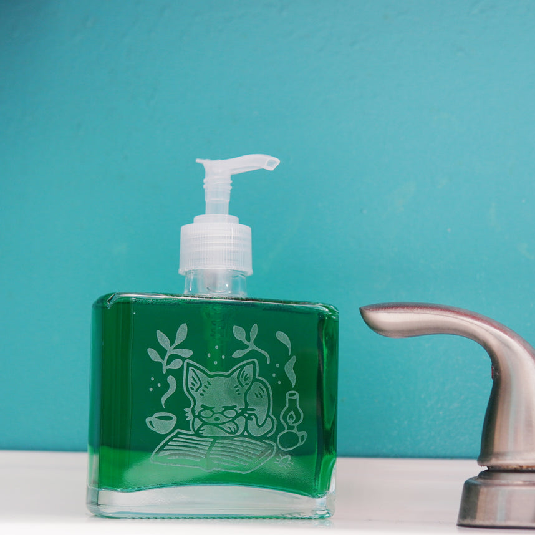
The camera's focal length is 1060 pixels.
lens-to-pump neck tube at (x=216, y=283) distance: 0.476 m
depth to the pump nozzle at (x=217, y=223): 0.472 m
physically larger of the glass soap dispenser bottle at (x=213, y=386), the pump nozzle at (x=217, y=223): The glass soap dispenser bottle
object width the glass soap dispenser bottle at (x=213, y=386): 0.103 m
approx. length of the pump neck tube at (x=216, y=283): 0.027 m
